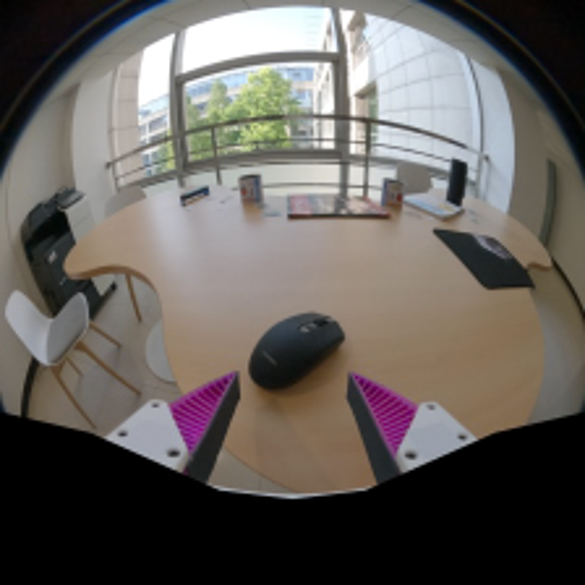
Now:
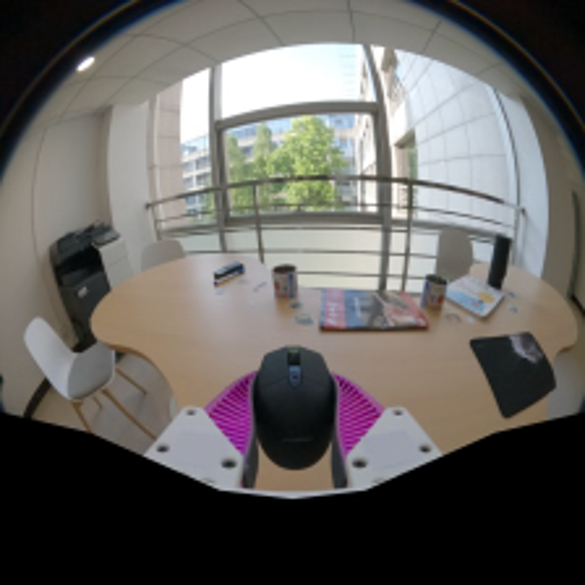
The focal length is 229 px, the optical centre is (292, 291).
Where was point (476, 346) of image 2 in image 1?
[440, 233]
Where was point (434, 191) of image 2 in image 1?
[394, 131]
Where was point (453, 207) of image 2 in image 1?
[413, 146]
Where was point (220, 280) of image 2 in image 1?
[187, 201]
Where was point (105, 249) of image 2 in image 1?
[71, 210]
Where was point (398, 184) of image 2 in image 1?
[356, 122]
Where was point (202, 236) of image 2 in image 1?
[161, 183]
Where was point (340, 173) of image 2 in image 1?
[298, 113]
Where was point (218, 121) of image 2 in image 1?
[178, 75]
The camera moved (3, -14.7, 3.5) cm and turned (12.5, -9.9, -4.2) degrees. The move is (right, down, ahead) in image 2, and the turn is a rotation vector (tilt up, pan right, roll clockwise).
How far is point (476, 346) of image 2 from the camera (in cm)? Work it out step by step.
Match in image 1: (440, 233)
Lens distortion: too large to triangulate
Depth by eye ≈ 39.8 cm
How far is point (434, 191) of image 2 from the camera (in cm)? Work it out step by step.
Match in image 1: (394, 131)
Lens distortion: too large to triangulate
Depth by eye ≈ 150.2 cm
